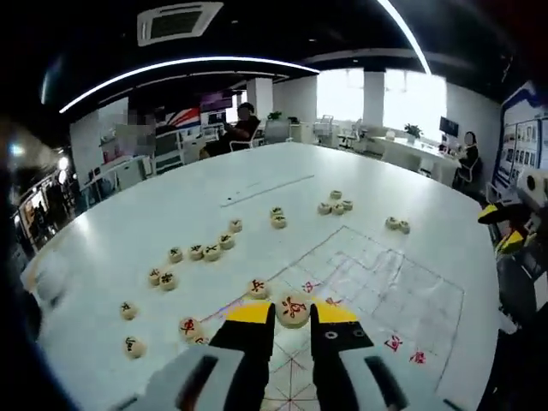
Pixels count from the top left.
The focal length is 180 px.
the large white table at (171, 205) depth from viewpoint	40.4 centimetres.
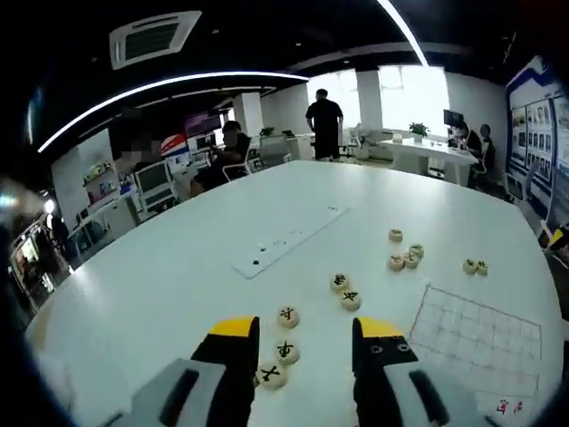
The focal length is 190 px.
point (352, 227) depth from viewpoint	35.9 centimetres.
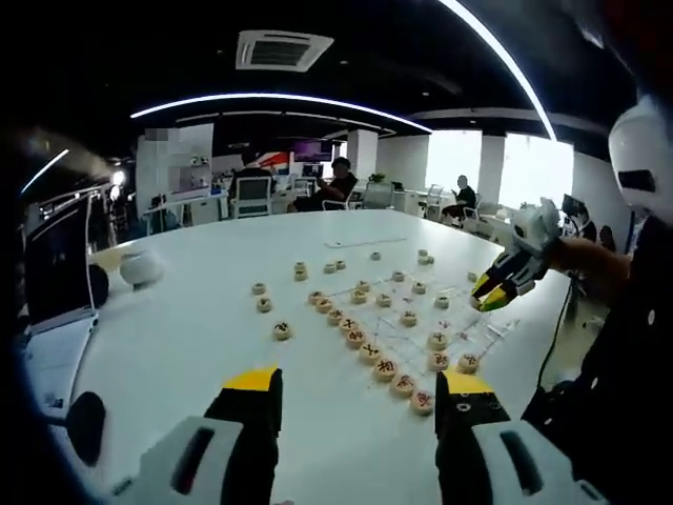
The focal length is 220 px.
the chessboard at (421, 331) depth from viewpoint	30.5 centimetres.
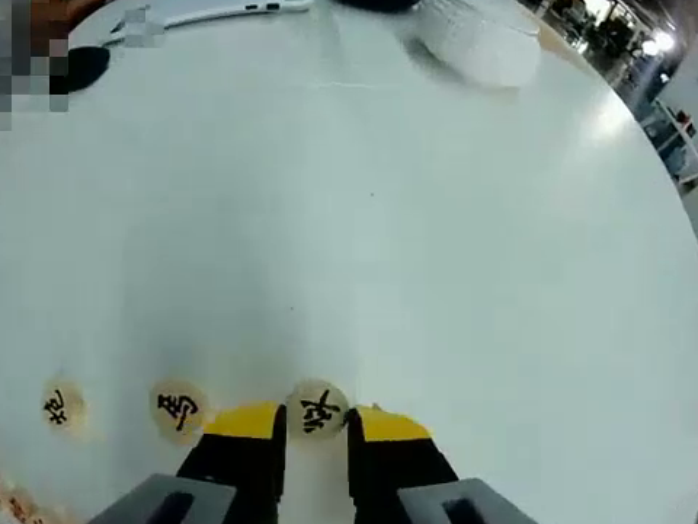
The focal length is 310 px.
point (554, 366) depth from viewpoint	15.0 centimetres.
